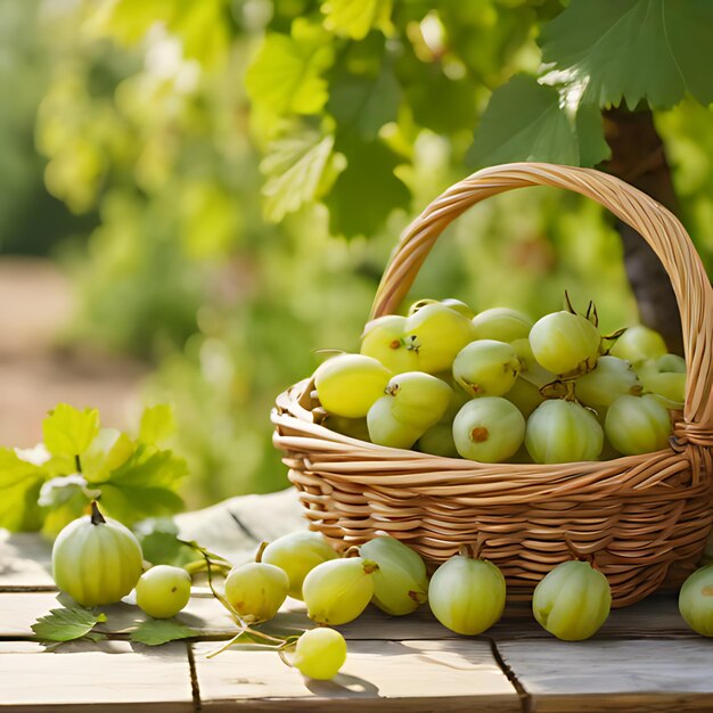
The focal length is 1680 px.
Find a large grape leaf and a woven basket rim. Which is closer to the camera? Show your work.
Large grape leaf: pixel (537, 128), depth ~ 67.7 cm
Woven basket rim: pixel (445, 467), depth ~ 59.3 cm
Compare the depths: 59.3 < 67.7
Answer: woven basket rim
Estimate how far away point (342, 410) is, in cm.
64.7
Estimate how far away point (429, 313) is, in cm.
64.1
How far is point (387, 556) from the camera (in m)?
0.608
